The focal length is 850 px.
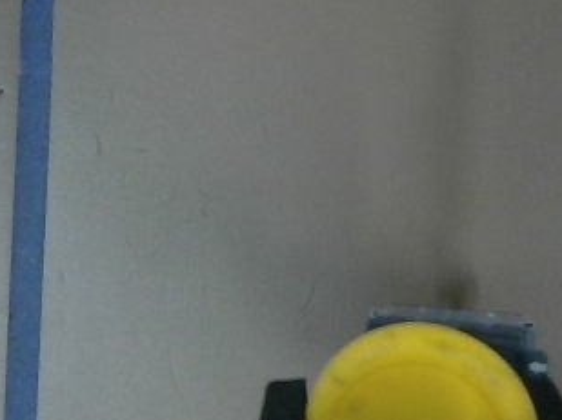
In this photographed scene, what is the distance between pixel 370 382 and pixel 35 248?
14.2 centimetres

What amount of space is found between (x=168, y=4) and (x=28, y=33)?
4.3 centimetres

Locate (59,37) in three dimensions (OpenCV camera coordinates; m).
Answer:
(-0.063, -0.050, 0.244)

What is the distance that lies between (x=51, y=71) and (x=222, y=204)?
0.06 m

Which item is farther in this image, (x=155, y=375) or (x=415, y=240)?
(x=155, y=375)

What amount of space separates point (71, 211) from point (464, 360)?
143mm

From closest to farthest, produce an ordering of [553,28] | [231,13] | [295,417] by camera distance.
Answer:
[295,417], [553,28], [231,13]

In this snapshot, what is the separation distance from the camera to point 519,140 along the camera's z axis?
215mm

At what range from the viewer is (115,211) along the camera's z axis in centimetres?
24.4

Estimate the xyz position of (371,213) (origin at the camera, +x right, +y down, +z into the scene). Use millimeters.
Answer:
(24, 1, 226)

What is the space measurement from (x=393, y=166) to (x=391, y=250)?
0.02 m

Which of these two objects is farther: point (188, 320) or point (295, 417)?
point (188, 320)

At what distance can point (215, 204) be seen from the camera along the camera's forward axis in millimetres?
237

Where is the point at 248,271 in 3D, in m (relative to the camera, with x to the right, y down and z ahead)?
(-0.009, 0.017, 0.236)

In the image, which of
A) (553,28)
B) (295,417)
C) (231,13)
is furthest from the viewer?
(231,13)

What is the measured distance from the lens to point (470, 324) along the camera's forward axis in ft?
0.65

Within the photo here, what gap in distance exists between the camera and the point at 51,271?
25.0cm

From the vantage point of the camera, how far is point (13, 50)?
0.25 meters

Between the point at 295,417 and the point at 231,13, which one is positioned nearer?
the point at 295,417

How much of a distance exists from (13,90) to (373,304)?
12.0cm

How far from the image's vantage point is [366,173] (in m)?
0.23

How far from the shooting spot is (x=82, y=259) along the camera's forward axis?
24.8cm

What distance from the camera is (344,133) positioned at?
226 mm
